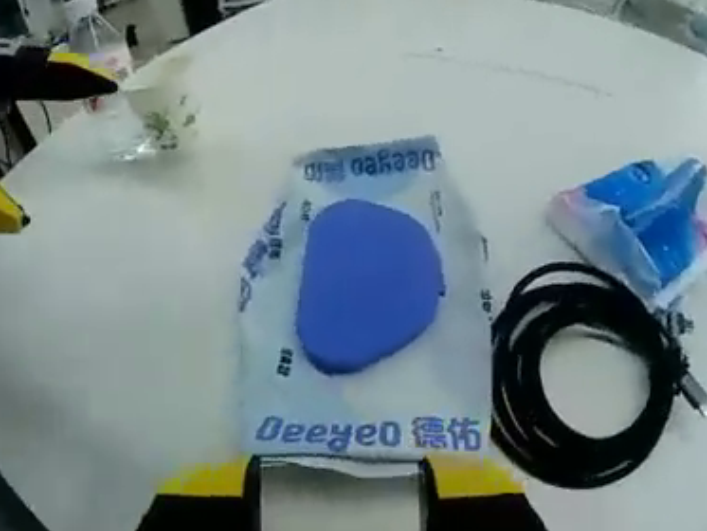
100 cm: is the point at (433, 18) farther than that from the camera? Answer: no
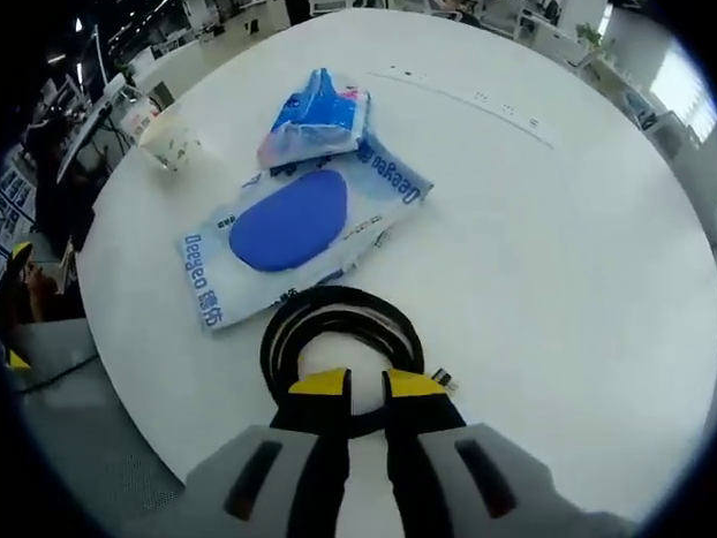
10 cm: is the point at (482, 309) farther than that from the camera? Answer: yes
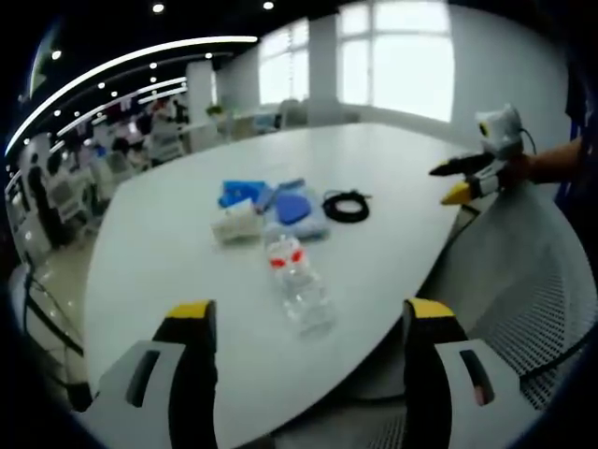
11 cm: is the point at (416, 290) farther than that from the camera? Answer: yes
